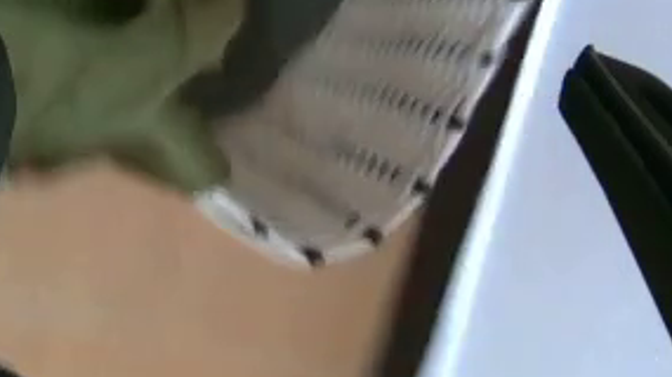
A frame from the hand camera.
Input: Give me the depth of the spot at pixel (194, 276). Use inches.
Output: 31.7
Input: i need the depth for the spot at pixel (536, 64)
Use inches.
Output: 34.4
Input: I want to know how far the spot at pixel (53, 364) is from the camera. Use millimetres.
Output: 718
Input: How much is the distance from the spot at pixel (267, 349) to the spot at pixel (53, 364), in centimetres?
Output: 24.3
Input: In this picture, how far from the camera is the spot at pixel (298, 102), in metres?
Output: 0.450
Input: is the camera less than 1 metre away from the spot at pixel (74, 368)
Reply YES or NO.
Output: YES
